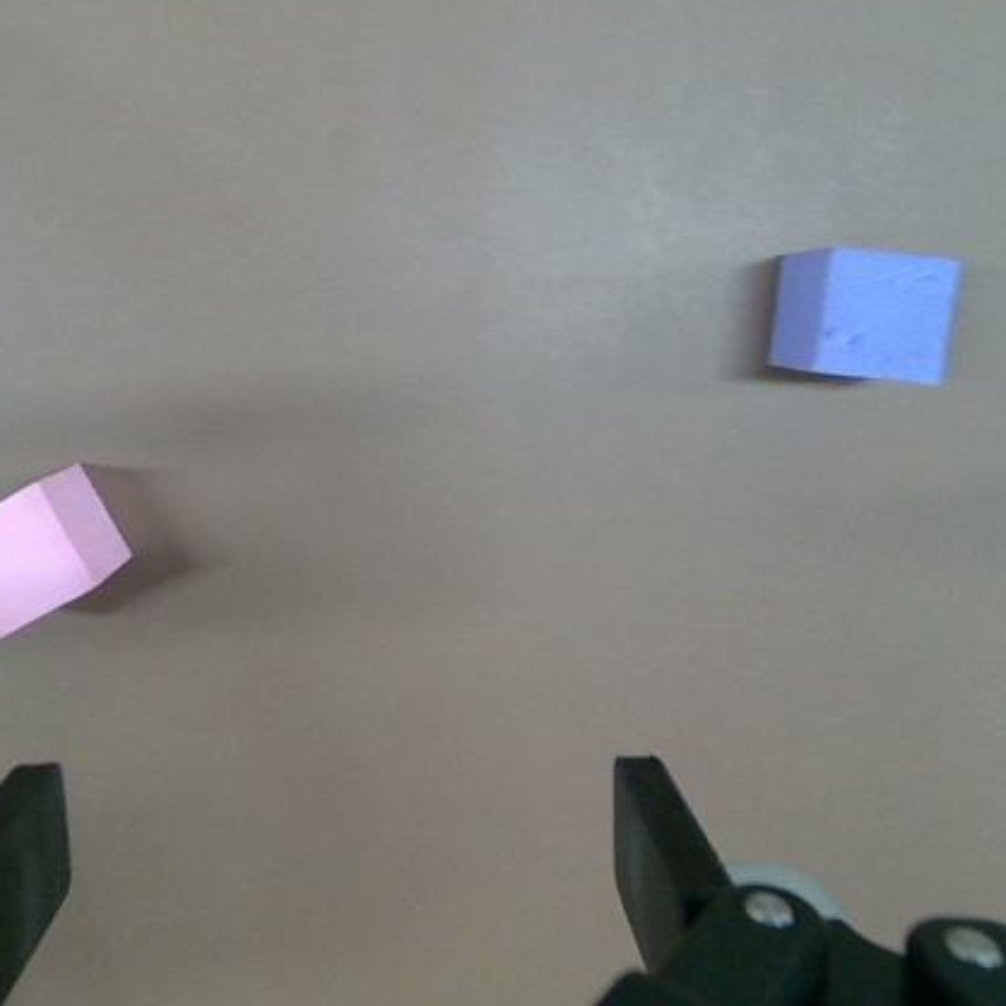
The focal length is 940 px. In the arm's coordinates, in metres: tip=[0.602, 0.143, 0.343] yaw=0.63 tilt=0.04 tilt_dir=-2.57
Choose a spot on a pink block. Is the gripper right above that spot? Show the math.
Pink block: pixel (49, 542)
Spot straight below the gripper: (403, 469)
Gap right in the image ≈ -0.170 m
Gap up in the image ≈ -0.024 m
Image right, in the arm's axes = (cos(yaw), sin(yaw)) = (cos(0.63), sin(0.63)) = (0.808, 0.589)
Image up, in the arm's axes = (-sin(yaw), cos(yaw)) = (-0.589, 0.808)
Move = gap right × image right + gap up × image up = -0.170 × (0.808, 0.589) + (-0.024) × (-0.589, 0.808) = (-0.123, -0.120) m
Goal = tip + move = (0.602, 0.143) + (-0.123, -0.120) = (0.479, 0.023) m
Length of the move = √((-0.123)² + (-0.120)²) = 0.172 m
Lined up (within 0.02 m)? 0.172 ≥ 0.02, so no
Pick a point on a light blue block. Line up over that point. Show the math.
Light blue block: pixel (862, 314)
Spot straight below the gripper: (403, 469)
Gap right in the image ≈ 0.216 m
Gap up in the image ≈ 0.081 m
Image right, in the arm's axes = (cos(yaw), sin(yaw)) = (cos(0.63), sin(0.63)) = (0.808, 0.589)
Image up, in the arm's axes = (-sin(yaw), cos(yaw)) = (-0.589, 0.808)
Move = gap right × image right + gap up × image up = 0.216 × (0.808, 0.589) + 0.081 × (-0.589, 0.808) = (0.127, 0.193) m
Goal = tip + move = (0.602, 0.143) + (0.127, 0.193) = (0.729, 0.336) m
Length of the move = √(0.127² + 0.193²) = 0.231 m
Lined up to begin with (within 0.02 m)? 0.231 ≥ 0.02, so no
